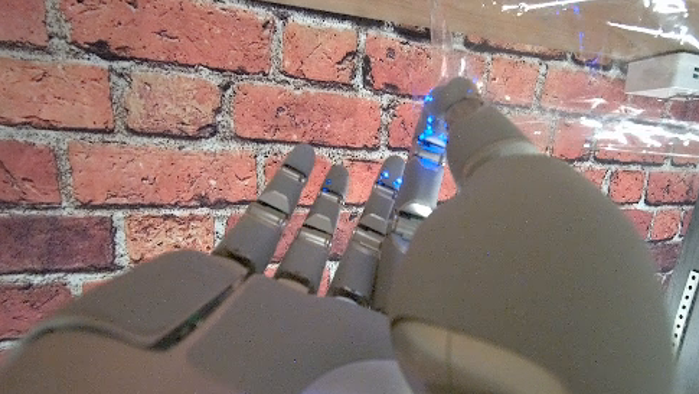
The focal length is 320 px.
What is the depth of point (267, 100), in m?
0.367
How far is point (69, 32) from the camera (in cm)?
30.5
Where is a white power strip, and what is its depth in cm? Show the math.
Pixel: (680, 74)
Endpoints: (683, 52), (683, 95)
Size in the image = 95 - 52 = 43 px
True size ≈ 5.8 cm
Distance from the camera = focal length · true size / size in the image = 320 · 5.8 / 43 = 43.2 cm
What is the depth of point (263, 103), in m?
0.366
